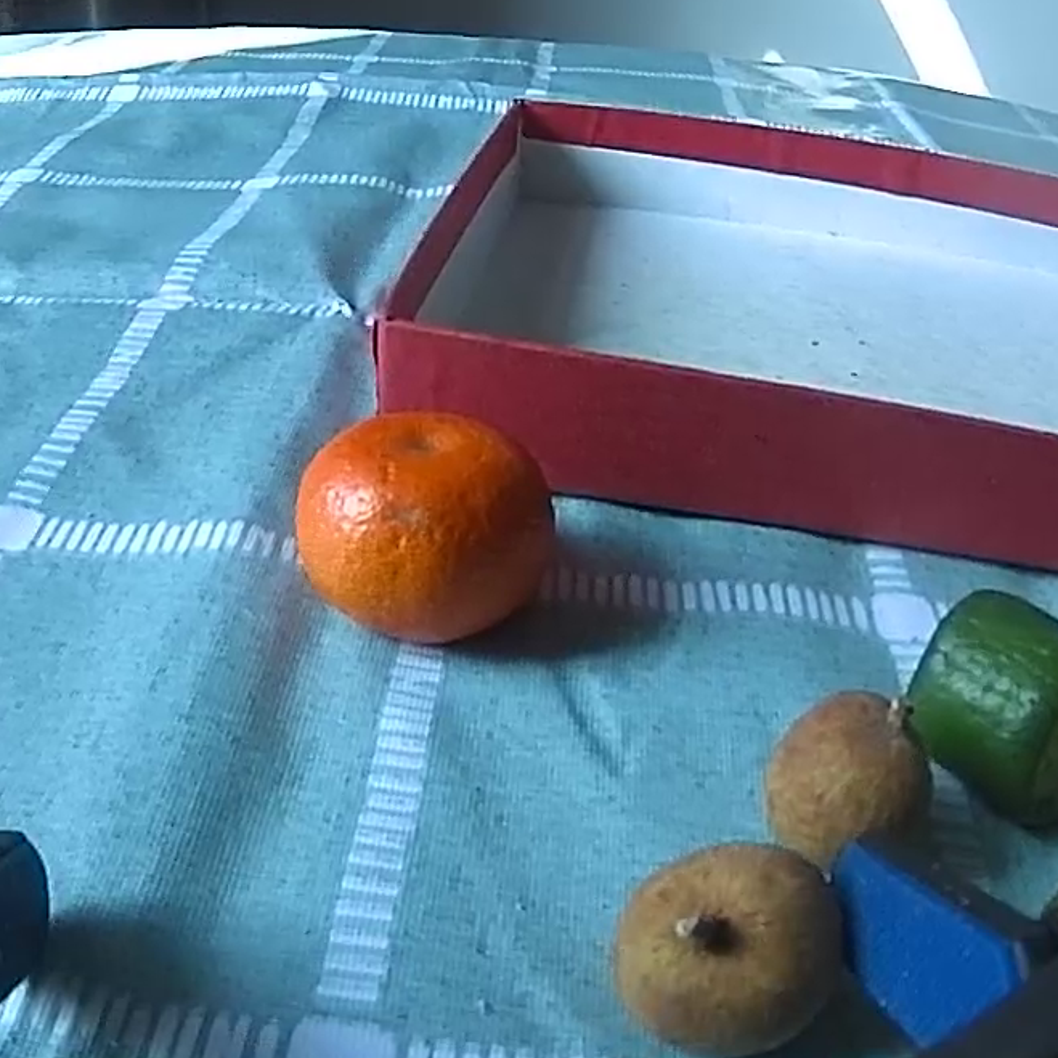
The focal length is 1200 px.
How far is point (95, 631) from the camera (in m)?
0.21
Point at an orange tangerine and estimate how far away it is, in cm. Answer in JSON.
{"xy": [427, 549], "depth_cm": 19.4}
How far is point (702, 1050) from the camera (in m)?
0.14
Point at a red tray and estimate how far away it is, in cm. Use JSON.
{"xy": [960, 476], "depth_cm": 22.0}
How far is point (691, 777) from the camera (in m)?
0.19
